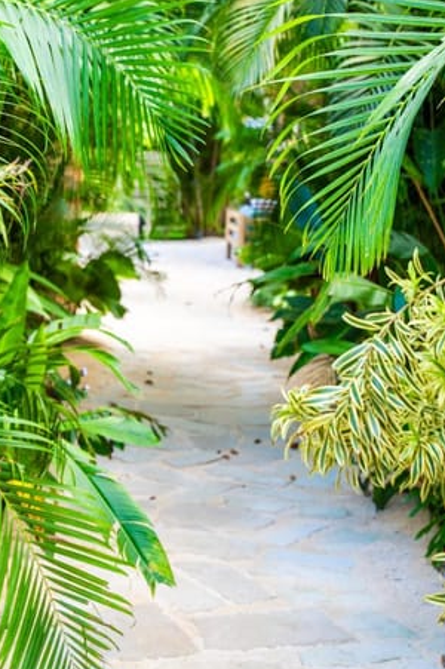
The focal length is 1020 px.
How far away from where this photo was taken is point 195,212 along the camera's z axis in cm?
1455

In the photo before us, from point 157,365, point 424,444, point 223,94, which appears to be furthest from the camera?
point 157,365

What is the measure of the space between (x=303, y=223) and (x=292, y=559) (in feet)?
4.26

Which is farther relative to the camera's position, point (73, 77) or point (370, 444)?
point (370, 444)

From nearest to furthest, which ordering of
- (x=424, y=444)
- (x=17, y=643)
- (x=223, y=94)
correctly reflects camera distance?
(x=17, y=643) → (x=424, y=444) → (x=223, y=94)

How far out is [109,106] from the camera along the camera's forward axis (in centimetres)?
200

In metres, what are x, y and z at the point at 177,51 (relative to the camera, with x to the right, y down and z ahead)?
(-0.09, -0.56, 1.98)

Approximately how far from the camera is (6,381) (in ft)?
7.58

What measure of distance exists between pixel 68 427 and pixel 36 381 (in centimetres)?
21

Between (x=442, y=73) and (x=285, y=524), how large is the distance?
166cm

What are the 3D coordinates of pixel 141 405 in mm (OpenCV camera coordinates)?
(-414, 363, 5256)

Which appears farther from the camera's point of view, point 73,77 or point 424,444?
point 424,444

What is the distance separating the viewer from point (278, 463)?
445 cm

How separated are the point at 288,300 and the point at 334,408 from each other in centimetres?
198

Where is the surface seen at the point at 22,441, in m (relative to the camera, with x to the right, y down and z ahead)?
(-0.41, 0.22, 2.12)

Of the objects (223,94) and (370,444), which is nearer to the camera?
(370,444)

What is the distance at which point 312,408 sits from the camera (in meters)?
2.56

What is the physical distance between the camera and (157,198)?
186 inches

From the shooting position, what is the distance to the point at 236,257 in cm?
1143

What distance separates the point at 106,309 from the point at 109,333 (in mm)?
2633

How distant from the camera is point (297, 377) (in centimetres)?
449

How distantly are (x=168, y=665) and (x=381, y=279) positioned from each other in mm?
1810

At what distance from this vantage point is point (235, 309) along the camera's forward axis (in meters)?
8.46
